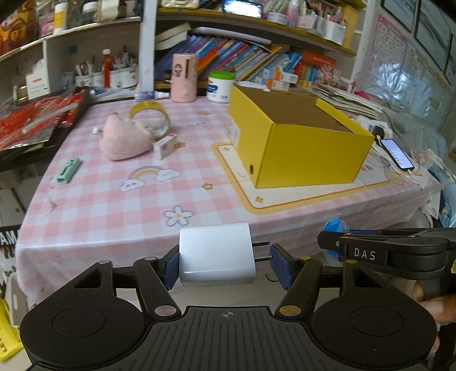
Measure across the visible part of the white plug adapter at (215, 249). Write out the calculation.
Actual span ≈ 4.0 cm
Opposite edges: (214, 225), (218, 286)
Span in the image = √((218 − 214)² + (286 − 225)²) = 61 px
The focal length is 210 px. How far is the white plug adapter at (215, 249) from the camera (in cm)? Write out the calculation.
Depth = focal length × actual span ÷ span in the image = 210 × 4.0 ÷ 61 = 13.8 cm
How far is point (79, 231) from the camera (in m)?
0.24
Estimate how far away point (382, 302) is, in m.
0.05
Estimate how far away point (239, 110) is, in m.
0.41
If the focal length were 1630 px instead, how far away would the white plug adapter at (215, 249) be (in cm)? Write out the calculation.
Depth = focal length × actual span ÷ span in the image = 1630 × 4.0 ÷ 61 = 106.9 cm
